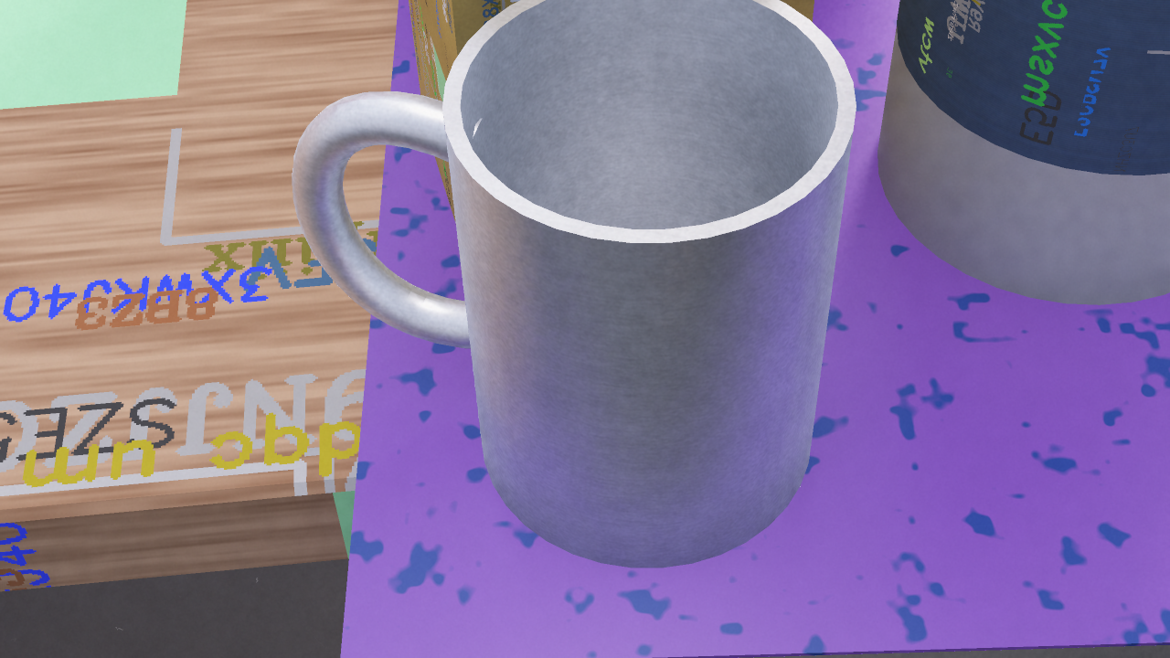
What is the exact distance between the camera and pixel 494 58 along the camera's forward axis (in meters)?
0.292

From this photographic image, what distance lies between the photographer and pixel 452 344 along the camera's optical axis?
33.6 cm

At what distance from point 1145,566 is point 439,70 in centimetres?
17.6

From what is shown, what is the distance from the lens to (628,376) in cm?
27.9

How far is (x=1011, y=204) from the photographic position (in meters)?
0.352

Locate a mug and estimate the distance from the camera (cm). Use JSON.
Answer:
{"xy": [612, 329], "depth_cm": 27.0}

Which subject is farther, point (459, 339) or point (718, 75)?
point (459, 339)

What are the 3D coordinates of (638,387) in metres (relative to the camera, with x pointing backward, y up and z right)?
(-0.281, -0.010, 0.009)

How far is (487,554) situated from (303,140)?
0.293 feet

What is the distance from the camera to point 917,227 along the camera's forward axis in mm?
379

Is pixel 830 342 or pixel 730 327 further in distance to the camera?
pixel 830 342

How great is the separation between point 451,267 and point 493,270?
0.103 metres

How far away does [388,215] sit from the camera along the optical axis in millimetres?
391

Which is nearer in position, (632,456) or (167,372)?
(632,456)

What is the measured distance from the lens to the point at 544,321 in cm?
27.6

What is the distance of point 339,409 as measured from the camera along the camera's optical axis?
0.353 metres

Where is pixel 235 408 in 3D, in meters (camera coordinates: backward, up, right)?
(-0.354, -0.017, -0.076)

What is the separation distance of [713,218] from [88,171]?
16.4cm
